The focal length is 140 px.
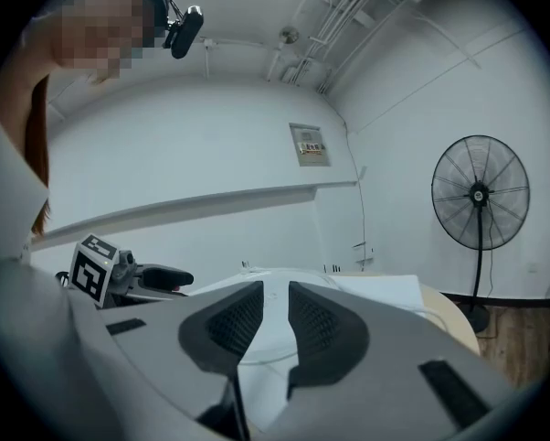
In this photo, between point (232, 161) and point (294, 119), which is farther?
point (294, 119)

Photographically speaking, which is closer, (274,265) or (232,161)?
(232,161)

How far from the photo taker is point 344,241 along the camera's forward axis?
1.442 meters

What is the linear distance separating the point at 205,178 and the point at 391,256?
6.724ft

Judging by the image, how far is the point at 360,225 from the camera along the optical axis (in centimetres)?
150.6

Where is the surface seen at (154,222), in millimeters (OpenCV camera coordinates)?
(-1054, 28, 993)

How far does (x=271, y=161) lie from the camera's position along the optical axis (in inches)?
47.71

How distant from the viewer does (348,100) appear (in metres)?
1.325

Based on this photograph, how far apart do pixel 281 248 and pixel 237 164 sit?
0.873 m

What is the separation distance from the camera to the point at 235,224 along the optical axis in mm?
1207

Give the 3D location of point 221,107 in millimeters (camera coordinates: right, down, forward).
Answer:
(-542, -1123, 1091)

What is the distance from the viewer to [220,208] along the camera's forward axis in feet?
3.867

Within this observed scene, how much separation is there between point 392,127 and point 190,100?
6.893ft

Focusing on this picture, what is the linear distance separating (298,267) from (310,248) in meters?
0.235

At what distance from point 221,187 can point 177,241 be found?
1.983 ft

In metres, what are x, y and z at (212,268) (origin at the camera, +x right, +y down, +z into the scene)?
(-0.545, 0.420, 1.117)

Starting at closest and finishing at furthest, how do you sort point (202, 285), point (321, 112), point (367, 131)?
point (202, 285)
point (367, 131)
point (321, 112)

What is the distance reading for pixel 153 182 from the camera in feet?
2.913

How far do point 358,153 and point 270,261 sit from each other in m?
1.652

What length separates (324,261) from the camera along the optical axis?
4.757ft

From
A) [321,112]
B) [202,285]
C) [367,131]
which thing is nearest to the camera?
[202,285]

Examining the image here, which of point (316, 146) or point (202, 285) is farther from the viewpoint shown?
point (316, 146)

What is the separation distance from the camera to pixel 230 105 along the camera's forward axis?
1121mm
